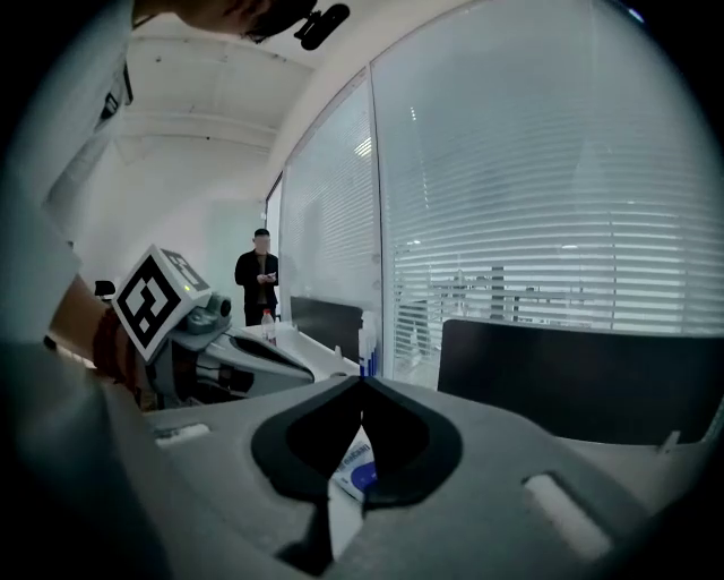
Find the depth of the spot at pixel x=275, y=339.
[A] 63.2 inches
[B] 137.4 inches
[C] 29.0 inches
[C] 29.0 inches

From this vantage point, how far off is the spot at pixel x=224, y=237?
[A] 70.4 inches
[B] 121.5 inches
[A] 70.4 inches

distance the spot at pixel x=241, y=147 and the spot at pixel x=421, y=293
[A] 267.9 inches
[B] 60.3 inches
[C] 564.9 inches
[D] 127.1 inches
[D] 127.1 inches

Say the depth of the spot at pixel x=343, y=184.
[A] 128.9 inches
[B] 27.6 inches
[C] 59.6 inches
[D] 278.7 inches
[B] 27.6 inches

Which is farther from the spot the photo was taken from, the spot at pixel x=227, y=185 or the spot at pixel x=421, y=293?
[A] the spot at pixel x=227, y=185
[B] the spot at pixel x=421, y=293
[A] the spot at pixel x=227, y=185

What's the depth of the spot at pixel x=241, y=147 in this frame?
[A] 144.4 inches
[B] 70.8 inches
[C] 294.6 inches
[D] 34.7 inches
[B] 70.8 inches

